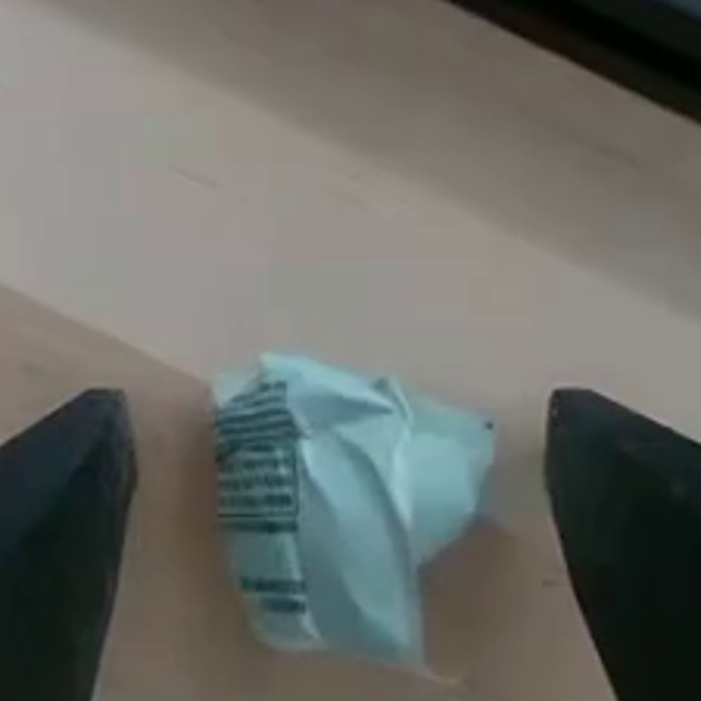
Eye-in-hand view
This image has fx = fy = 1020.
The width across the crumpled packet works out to 2.1 cm.
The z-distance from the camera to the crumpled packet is 8.1 cm.
